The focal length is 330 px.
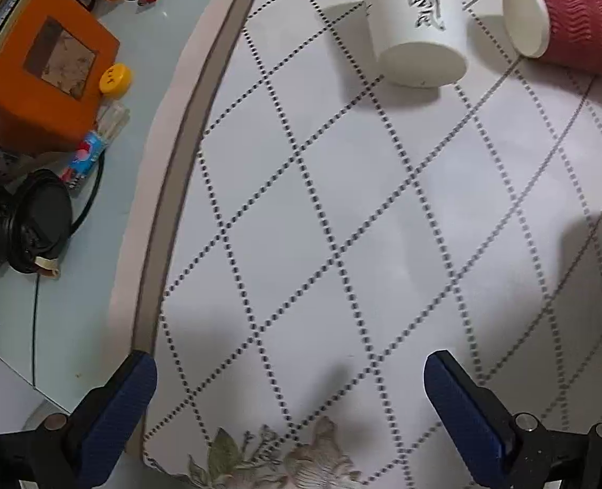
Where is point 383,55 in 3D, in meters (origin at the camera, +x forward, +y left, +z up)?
(0.151, -0.045, 0.102)

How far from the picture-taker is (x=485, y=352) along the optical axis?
0.157 metres

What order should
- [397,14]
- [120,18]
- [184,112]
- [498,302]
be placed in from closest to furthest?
[397,14] < [498,302] < [184,112] < [120,18]

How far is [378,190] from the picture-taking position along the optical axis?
6.98 inches

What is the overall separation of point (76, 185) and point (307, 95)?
189mm

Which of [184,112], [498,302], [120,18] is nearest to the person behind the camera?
[498,302]

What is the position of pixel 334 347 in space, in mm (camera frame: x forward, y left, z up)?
(171, -19, -56)

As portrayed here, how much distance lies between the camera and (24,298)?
22.1cm

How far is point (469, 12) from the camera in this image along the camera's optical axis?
0.591 feet

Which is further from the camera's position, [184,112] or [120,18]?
[120,18]

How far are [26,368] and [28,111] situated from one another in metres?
0.235

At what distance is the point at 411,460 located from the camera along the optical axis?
0.155 meters

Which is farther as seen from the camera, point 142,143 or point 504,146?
point 142,143

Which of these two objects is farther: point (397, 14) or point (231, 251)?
point (231, 251)

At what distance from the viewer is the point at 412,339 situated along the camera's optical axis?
0.165m

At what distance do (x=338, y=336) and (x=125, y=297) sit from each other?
0.141 metres

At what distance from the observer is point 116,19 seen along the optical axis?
24.3 cm

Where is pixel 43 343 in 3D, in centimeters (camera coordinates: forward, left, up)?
(21.1, 22.7, -8.6)

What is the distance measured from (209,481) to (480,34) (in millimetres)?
370

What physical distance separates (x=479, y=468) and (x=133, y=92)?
12.08 inches

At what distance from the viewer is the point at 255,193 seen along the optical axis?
0.188 meters

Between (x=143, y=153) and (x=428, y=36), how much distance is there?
0.654 feet

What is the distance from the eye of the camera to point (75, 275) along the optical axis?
21.1 cm
